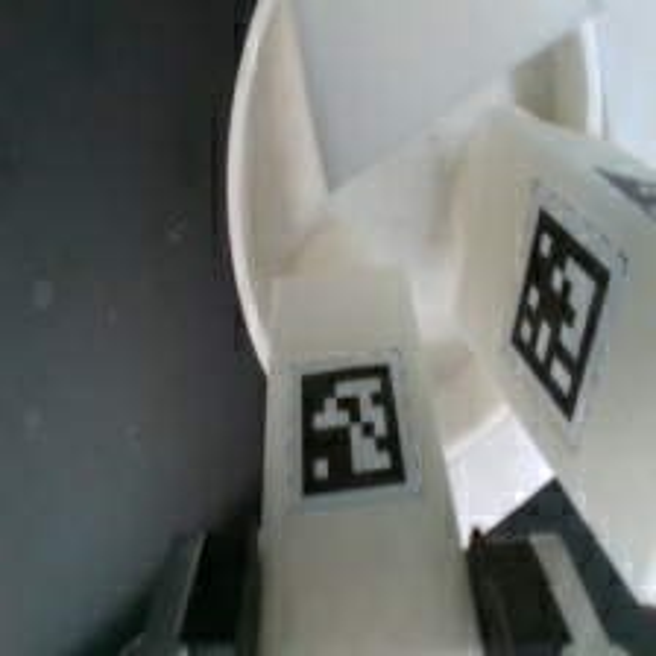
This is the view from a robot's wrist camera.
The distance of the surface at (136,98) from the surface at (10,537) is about 0.112 meters.
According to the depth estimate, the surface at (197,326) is 0.162 meters from the camera.
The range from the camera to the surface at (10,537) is 0.178 meters.
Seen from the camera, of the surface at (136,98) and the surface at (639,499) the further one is the surface at (136,98).
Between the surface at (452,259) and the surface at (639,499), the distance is 0.077 meters.
